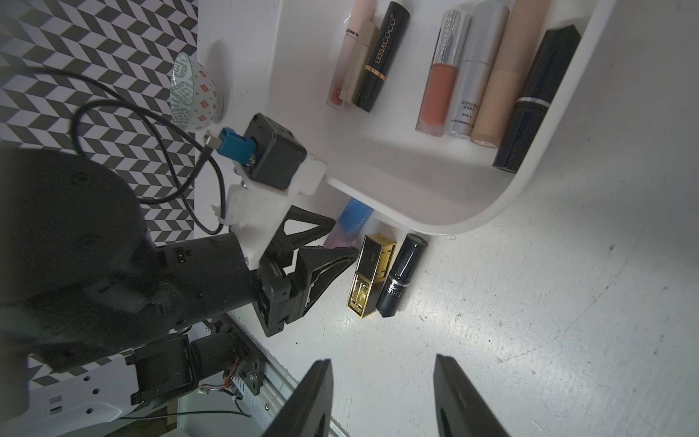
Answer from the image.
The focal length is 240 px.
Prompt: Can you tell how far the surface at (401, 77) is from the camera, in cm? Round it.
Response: 22

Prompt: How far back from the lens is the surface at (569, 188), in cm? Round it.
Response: 15

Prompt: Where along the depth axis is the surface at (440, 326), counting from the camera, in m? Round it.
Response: 0.21

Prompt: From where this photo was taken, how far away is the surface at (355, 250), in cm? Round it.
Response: 25

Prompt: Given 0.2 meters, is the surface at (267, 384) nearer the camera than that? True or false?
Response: False

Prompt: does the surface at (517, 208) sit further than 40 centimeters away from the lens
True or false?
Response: False

